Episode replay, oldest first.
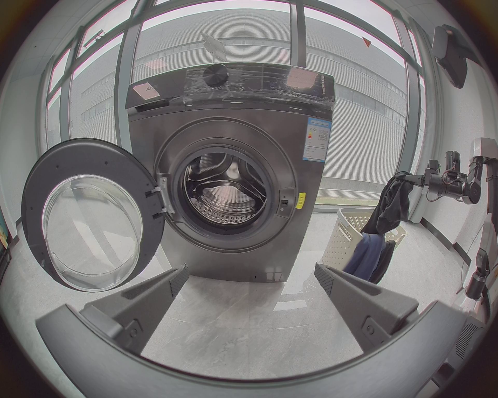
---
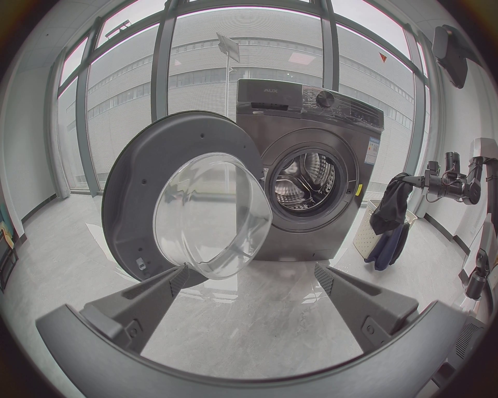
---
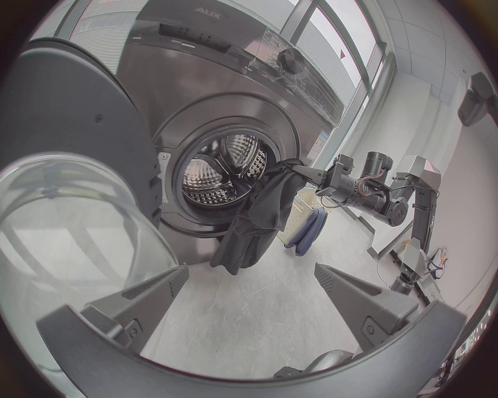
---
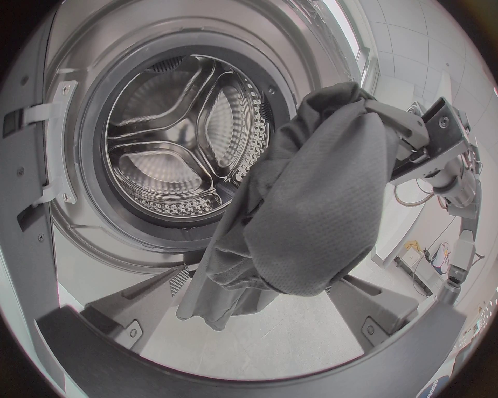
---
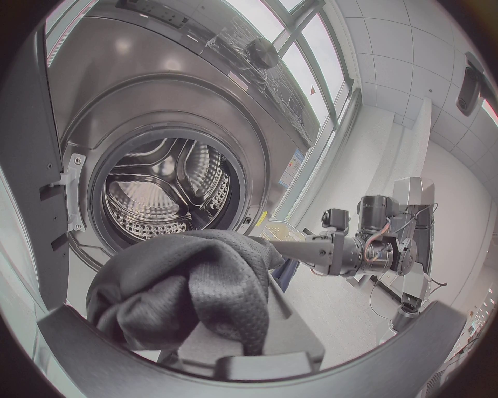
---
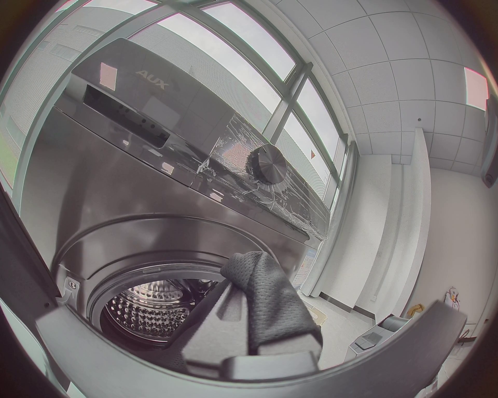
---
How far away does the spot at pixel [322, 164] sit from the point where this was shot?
From the viewpoint of this photo, the spot at pixel [322, 164] is 178 cm away.
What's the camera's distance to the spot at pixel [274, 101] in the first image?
The distance between the lens and the spot at pixel [274, 101] in the first image is 27 cm.
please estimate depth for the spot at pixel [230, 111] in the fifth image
In camera coordinates, the spot at pixel [230, 111] in the fifth image has a depth of 21 cm.
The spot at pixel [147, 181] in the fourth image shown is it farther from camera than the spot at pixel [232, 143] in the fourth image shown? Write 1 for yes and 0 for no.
0
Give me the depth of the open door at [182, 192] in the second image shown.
The z-distance from the camera to the open door at [182, 192] in the second image shown is 23 cm.
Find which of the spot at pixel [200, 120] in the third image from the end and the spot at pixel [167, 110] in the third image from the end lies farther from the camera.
Of the two, the spot at pixel [200, 120] in the third image from the end and the spot at pixel [167, 110] in the third image from the end, the farther is the spot at pixel [200, 120] in the third image from the end.
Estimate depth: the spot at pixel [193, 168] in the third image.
The scene depth at the spot at pixel [193, 168] in the third image is 59 cm.
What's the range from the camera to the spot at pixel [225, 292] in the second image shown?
The z-distance from the camera to the spot at pixel [225, 292] in the second image shown is 56 cm.
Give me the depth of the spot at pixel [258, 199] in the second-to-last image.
As far as I can tell, the spot at pixel [258, 199] in the second-to-last image is 37 cm from the camera.
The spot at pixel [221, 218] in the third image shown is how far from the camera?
Along the camera's viewing axis, the spot at pixel [221, 218] in the third image shown is 46 cm out.
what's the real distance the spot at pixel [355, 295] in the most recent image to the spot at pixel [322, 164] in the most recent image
The 3D distance between the spot at pixel [355, 295] in the most recent image and the spot at pixel [322, 164] in the most recent image comes to 203 cm.
